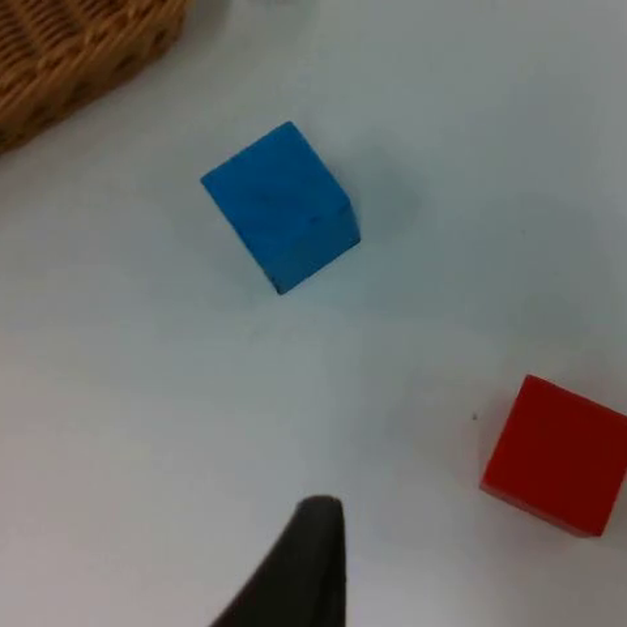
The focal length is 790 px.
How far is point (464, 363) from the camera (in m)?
0.373
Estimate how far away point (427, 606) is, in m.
0.346
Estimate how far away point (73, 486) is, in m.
0.373
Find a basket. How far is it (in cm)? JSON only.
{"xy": [34, 84], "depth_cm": 36.2}
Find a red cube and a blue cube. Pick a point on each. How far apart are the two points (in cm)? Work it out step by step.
Red cube: pixel (566, 450), depth ≈ 31.1 cm
Blue cube: pixel (278, 195), depth ≈ 35.1 cm
Difference across the image ≈ 15.8 cm
Depth difference = 35.1 - 31.1 = 4.0 cm
Straight-line distance = sqrt(difference across the image^2 + depth difference^2) = sqrt(15.8^2 + 4.0^2) = 16.3 cm
